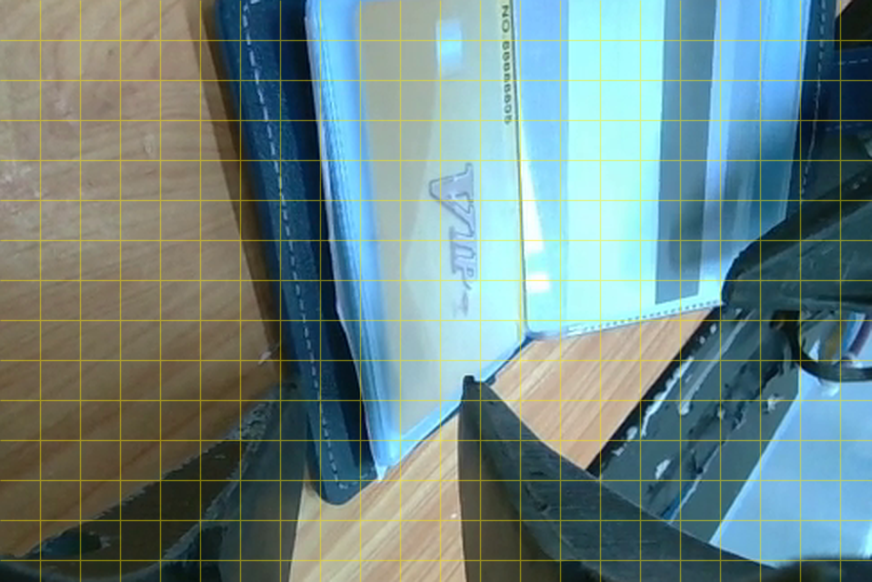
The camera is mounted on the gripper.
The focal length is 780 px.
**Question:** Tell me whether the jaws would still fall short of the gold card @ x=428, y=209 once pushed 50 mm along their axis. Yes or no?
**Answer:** No

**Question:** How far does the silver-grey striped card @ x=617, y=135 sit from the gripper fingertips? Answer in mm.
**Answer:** 85

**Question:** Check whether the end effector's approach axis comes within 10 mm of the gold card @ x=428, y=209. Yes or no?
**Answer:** No

